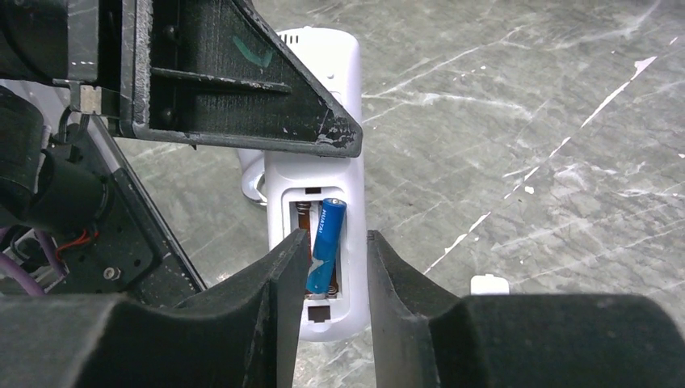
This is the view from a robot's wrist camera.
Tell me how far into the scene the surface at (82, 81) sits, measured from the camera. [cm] 11.6 cm
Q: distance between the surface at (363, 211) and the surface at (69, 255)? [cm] 30.6 cm
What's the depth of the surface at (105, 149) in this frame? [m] 0.362 m
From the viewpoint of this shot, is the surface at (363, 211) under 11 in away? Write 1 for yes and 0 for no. 1
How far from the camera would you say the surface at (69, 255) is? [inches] 12.4 in
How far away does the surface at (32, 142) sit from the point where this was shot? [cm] 24.5 cm
